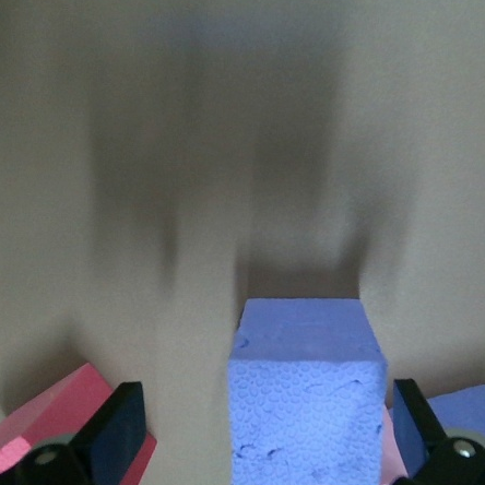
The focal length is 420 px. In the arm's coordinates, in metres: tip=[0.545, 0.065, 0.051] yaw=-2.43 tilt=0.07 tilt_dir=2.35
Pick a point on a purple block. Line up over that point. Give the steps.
Purple block: pixel (308, 366)
Spot straight below the gripper: (269, 386)
Error right in the picture ≈ 0.015 m
Error up in the picture ≈ 0.010 m
Picture right, in the arm's axes = (cos(yaw), sin(yaw)) = (cos(-2.43), sin(-2.43)) = (-0.757, -0.653)
Picture up, in the arm's axes = (-sin(yaw), cos(yaw)) = (0.653, -0.757)
Move = error right × picture right + error up × picture up = 0.015 × (-0.757, -0.653) + 0.010 × (0.653, -0.757) = (-0.005, -0.017) m
New position = tip + move = (0.545, 0.065) + (-0.005, -0.017) = (0.540, 0.048) m
Length of the move = √((-0.005)² + (-0.017)²) = 0.018 m
Lined up before moving (within 0.02 m)? 0.018 < 0.02, so yes
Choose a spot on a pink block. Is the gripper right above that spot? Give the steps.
Pink block: pixel (388, 476)
Spot straight below the gripper: (269, 386)
Error right in the picture ≈ 0.057 m
Error up in the picture ≈ -0.074 m
Picture right, in the arm's axes = (cos(yaw), sin(yaw)) = (cos(-2.43), sin(-2.43)) = (-0.757, -0.653)
Picture up, in the arm's axes = (-sin(yaw), cos(yaw)) = (0.653, -0.757)
Move = error right × picture right + error up × picture up = 0.057 × (-0.757, -0.653) + (-0.074) × (0.653, -0.757) = (-0.091, 0.019) m
New position = tip + move = (0.545, 0.065) + (-0.091, 0.019) = (0.454, 0.084) m
Length of the move = √((-0.091)² + 0.019²) = 0.093 m
Lined up (within 0.02 m)? 0.093 ≥ 0.02, so no
